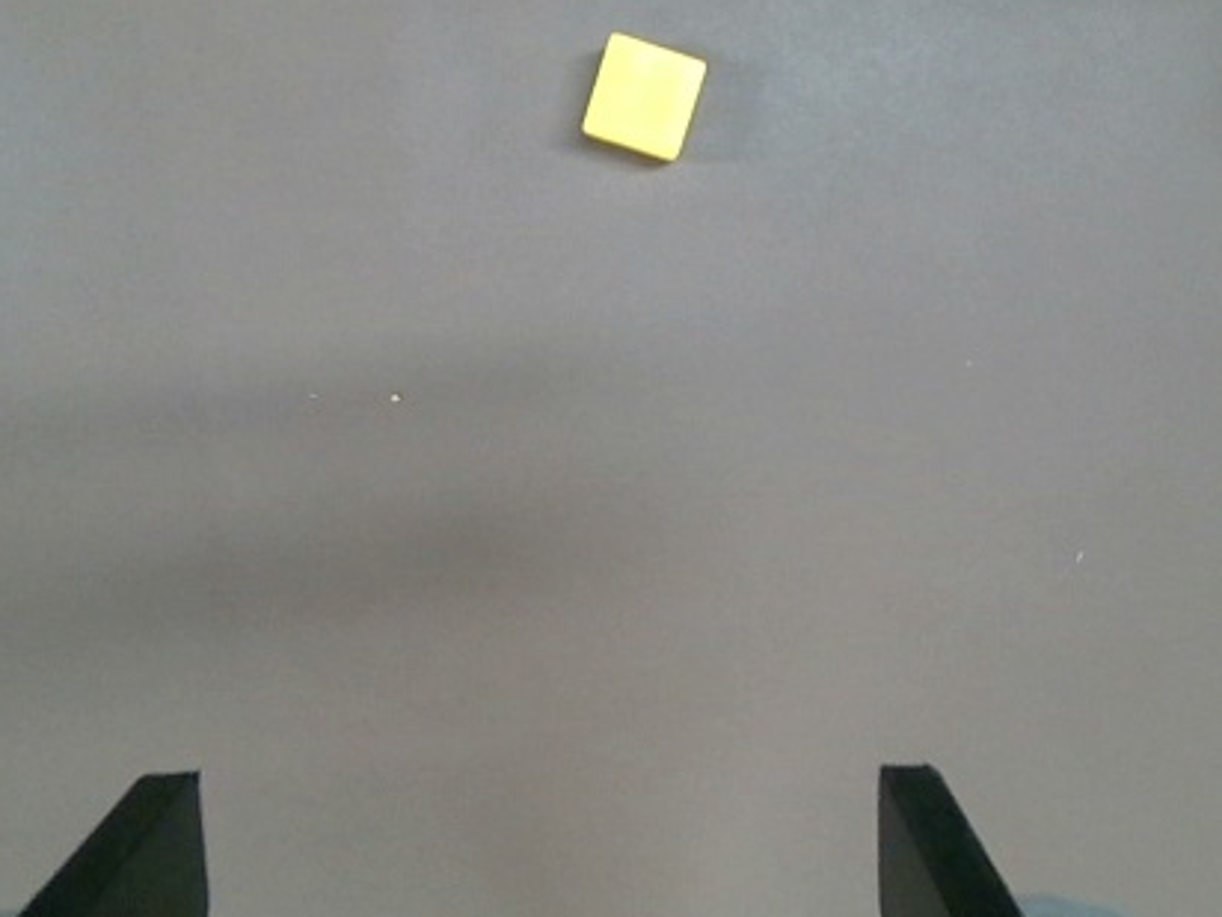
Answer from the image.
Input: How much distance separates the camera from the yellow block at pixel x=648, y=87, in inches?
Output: 22.0
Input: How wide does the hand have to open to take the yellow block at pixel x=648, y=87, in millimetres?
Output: 46
